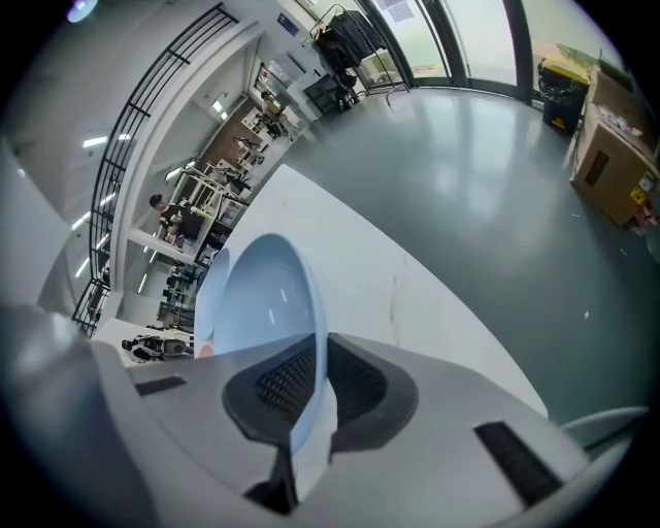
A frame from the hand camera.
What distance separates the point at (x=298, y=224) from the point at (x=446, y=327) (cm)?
25

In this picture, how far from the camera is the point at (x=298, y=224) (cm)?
27

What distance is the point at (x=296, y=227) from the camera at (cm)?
27

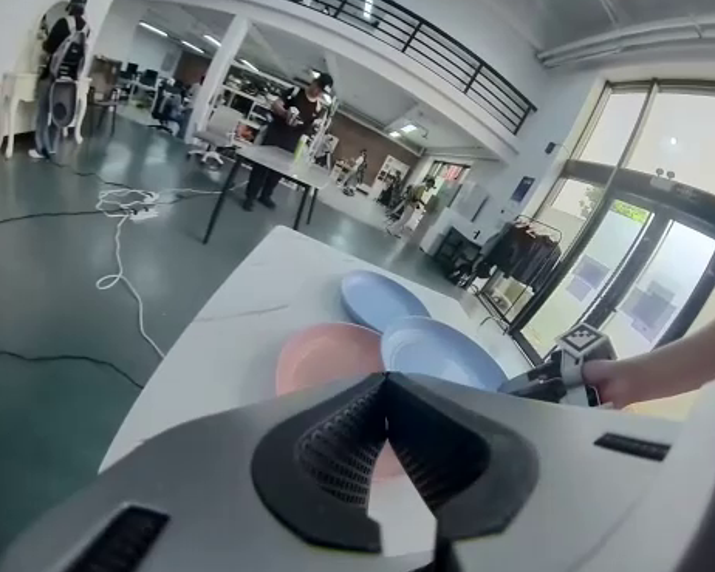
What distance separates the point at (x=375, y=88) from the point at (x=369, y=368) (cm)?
592

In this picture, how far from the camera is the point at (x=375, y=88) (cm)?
418

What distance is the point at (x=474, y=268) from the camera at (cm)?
352

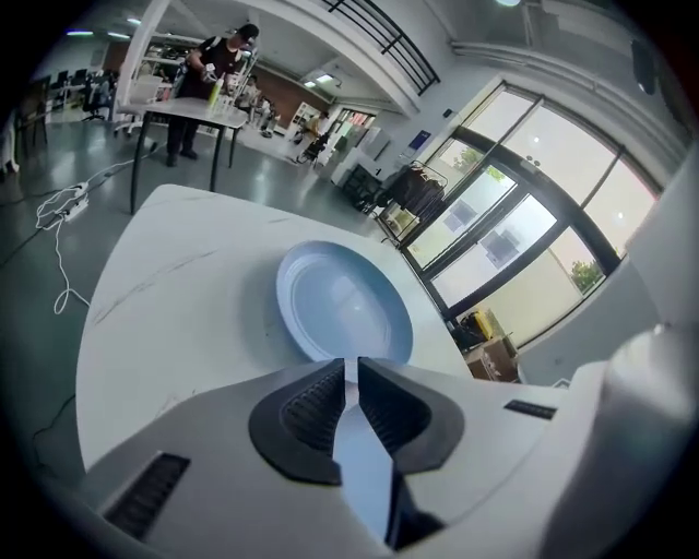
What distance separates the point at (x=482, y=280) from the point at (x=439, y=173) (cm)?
221

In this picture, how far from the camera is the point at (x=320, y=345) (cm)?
21

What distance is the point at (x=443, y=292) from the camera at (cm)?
265

